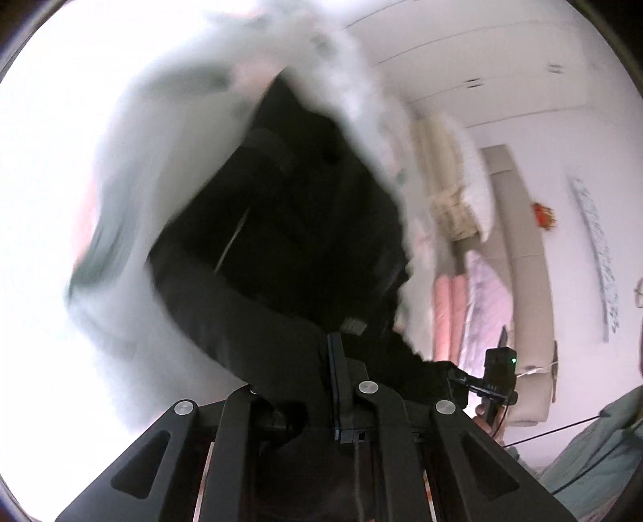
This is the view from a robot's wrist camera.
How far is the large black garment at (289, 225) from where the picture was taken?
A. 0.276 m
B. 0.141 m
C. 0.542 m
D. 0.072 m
A.
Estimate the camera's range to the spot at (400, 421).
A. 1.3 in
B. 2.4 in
B.
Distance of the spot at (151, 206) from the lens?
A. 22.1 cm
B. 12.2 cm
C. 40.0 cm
A.
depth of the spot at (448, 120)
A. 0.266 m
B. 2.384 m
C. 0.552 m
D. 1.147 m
D.
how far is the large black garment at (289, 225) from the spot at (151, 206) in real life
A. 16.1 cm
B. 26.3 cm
A.
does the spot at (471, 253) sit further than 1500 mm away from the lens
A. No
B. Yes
A.
